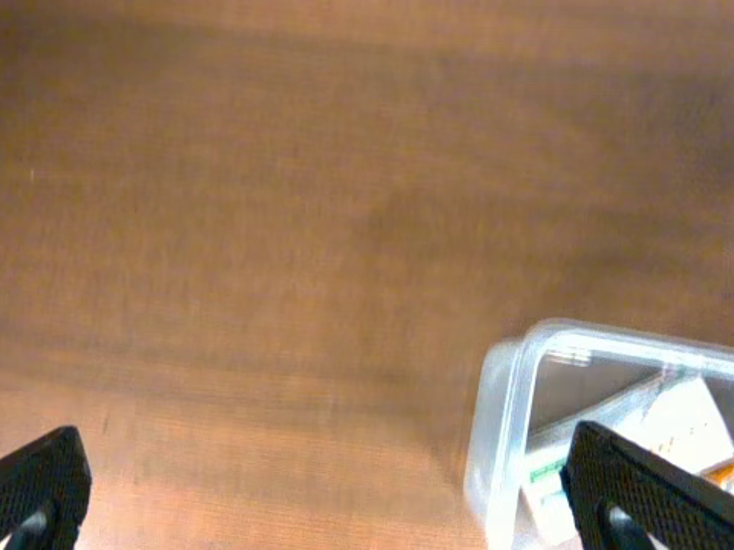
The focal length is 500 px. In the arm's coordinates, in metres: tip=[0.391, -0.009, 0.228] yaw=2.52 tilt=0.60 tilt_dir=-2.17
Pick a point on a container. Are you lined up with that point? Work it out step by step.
Container: at (555, 372)
Going straight down, the gripper lands at: (335, 377)
Error right in the picture ≈ 0.147 m
Error up in the picture ≈ 0.004 m
Picture right, in the arm's axes = (cos(yaw), sin(yaw)) = (cos(2.52), sin(2.52)) = (-0.813, 0.582)
Picture up, in the arm's axes = (-sin(yaw), cos(yaw)) = (-0.582, -0.813)
Move = error right · picture right + error up · picture up = 0.147 · (-0.813, 0.582) + 0.004 · (-0.582, -0.813) = (-0.122, 0.082) m
Target = tip + move = (0.391, -0.009) + (-0.122, 0.082) = (0.269, 0.073) m
Length of the move = √((-0.122)² + 0.082²) = 0.147 m
Lined up (within 0.02 m)? 0.147 ≥ 0.02, so no
